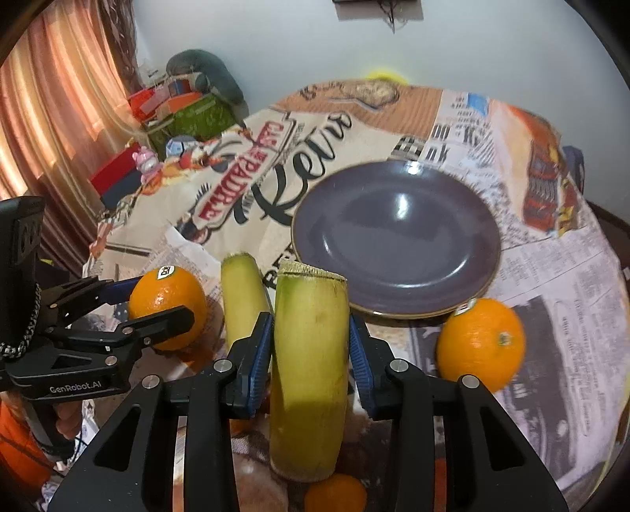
Pixel x=246, y=418 and pixel x=198, y=263 differ in depth, and the closer of them is pixel x=246, y=418.
Of pixel x=437, y=321 and pixel x=458, y=219, the shallower in depth is pixel x=437, y=321.
The range from the camera to pixel x=456, y=338 is 11.5 cm.
